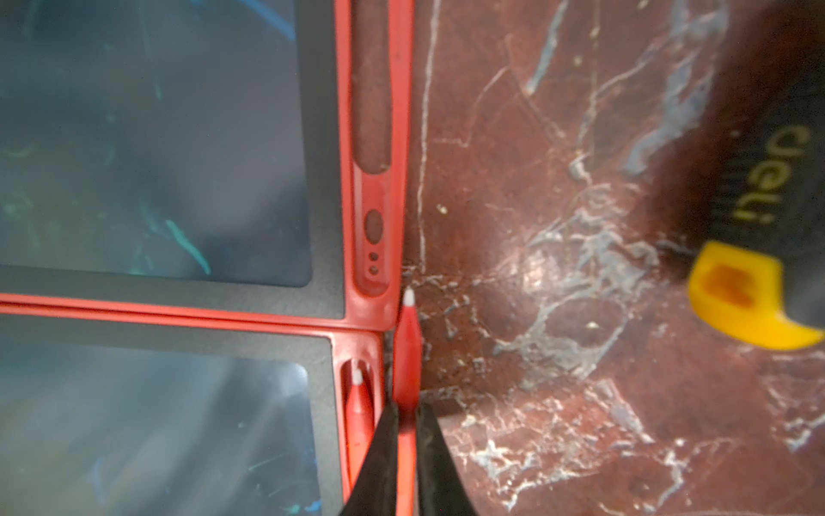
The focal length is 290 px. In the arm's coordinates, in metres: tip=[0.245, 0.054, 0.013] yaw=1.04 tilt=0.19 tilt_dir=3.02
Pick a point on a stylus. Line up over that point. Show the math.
Stylus: at (359, 403)
Where the gripper would land: (407, 419)
Gap right in the image ≈ -0.016 m
Gap up in the image ≈ 0.006 m
Image right, in the arm's axes = (cos(yaw), sin(yaw)) = (cos(1.04), sin(1.04)) = (0.506, 0.862)
Image up, in the arm's axes = (-sin(yaw), cos(yaw)) = (-0.862, 0.506)
Move = gap right * image right + gap up * image up = -0.016 * (0.506, 0.862) + 0.006 * (-0.862, 0.506) = (-0.013, -0.011) m
Target = tip + move = (0.245, 0.054) + (-0.013, -0.011) = (0.232, 0.043) m
Distance to move = sqrt((-0.013)^2 + (-0.011)^2) = 0.017 m
Lined up before the move (within 0.02 m)? 0.017 < 0.02, so yes
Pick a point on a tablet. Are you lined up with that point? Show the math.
Tablet: at (181, 179)
Where the gripper would land: (407, 419)
Gap right in the image ≈ -0.060 m
Gap up in the image ≈ 0.071 m
Image right, in the arm's axes = (cos(yaw), sin(yaw)) = (cos(1.04), sin(1.04)) = (0.506, 0.862)
Image up, in the arm's axes = (-sin(yaw), cos(yaw)) = (-0.862, 0.506)
Move = gap right * image right + gap up * image up = -0.060 * (0.506, 0.862) + 0.071 * (-0.862, 0.506) = (-0.092, -0.016) m
Target = tip + move = (0.245, 0.054) + (-0.092, -0.016) = (0.153, 0.038) m
Distance to move = sqrt((-0.092)^2 + (-0.016)^2) = 0.093 m
Lined up (within 0.02 m)? 0.093 >= 0.02, so no
